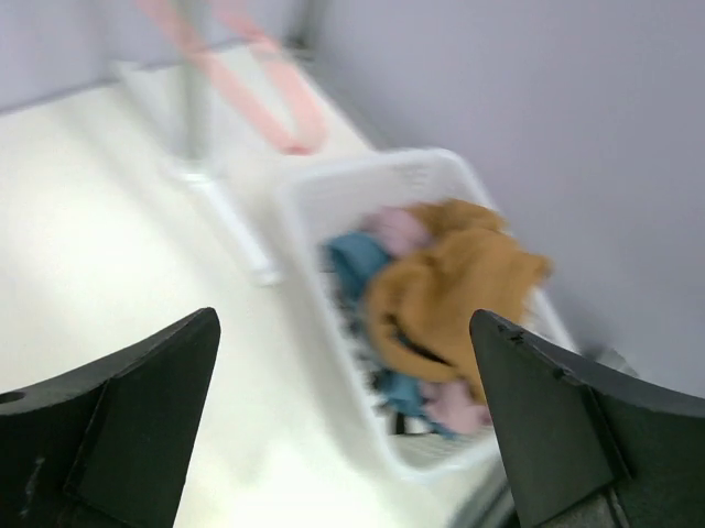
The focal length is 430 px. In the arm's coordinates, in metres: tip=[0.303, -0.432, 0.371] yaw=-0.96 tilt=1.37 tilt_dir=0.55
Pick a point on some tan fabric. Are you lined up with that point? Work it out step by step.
Tan fabric: at (476, 268)
Going straight down, the gripper lands at: (251, 438)
Error right in the picture ≈ 0.179 m
Error up in the picture ≈ 0.141 m
Picture right, in the arm's axes = (cos(yaw), sin(yaw)) = (cos(-0.96), sin(-0.96)) = (0.574, -0.819)
Picture up, in the arm's axes = (-sin(yaw), cos(yaw)) = (0.819, 0.574)
Move = error right · picture right + error up · picture up = 0.179 · (0.574, -0.819) + 0.141 · (0.819, 0.574) = (0.218, -0.066) m
Target = tip + move = (0.303, -0.432) + (0.218, -0.066) = (0.521, -0.498) m
Distance to move = √(0.218² + (-0.066)²) = 0.228 m
Lined up (within 0.02 m)? 0.228 ≥ 0.02, so no
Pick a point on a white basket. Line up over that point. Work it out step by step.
White basket: at (326, 200)
Going straight down, the gripper lands at: (251, 438)
Error right in the picture ≈ 0.051 m
Error up in the picture ≈ 0.263 m
Picture right, in the arm's axes = (cos(yaw), sin(yaw)) = (cos(-0.96), sin(-0.96)) = (0.574, -0.819)
Picture up, in the arm's axes = (-sin(yaw), cos(yaw)) = (0.819, 0.574)
Move = error right · picture right + error up · picture up = 0.051 · (0.574, -0.819) + 0.263 · (0.819, 0.574) = (0.245, 0.109) m
Target = tip + move = (0.303, -0.432) + (0.245, 0.109) = (0.548, -0.323) m
Distance to move = √(0.245² + 0.109²) = 0.268 m
Lined up already (within 0.02 m)? 0.268 ≥ 0.02, so no
